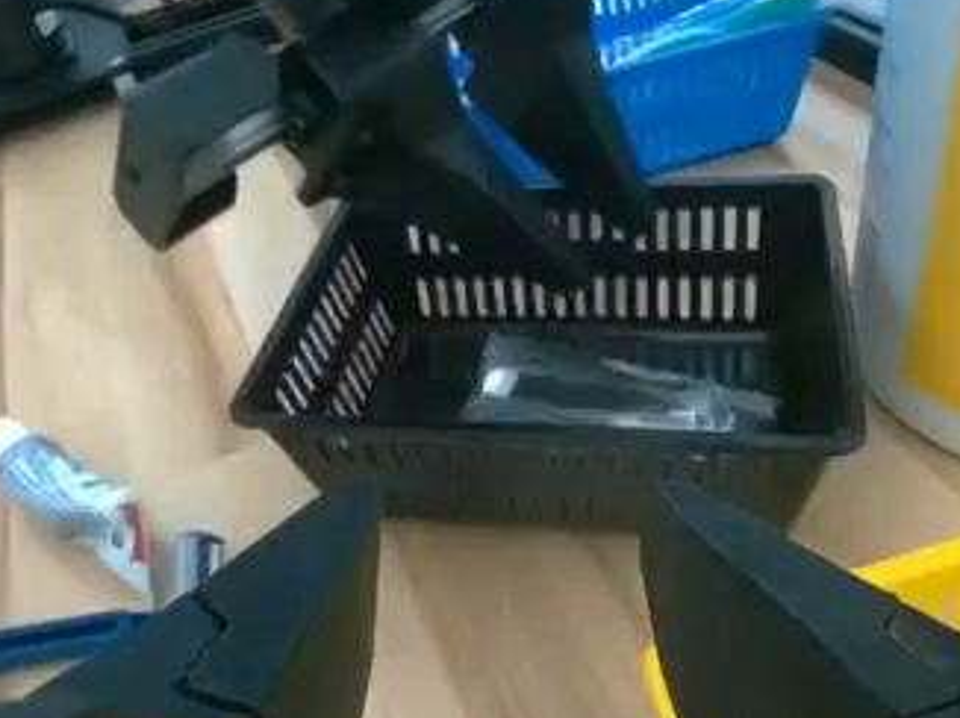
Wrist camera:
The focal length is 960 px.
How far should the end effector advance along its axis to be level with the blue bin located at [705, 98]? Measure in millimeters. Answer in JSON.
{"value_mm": 293}
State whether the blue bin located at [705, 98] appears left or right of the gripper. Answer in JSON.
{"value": "right"}
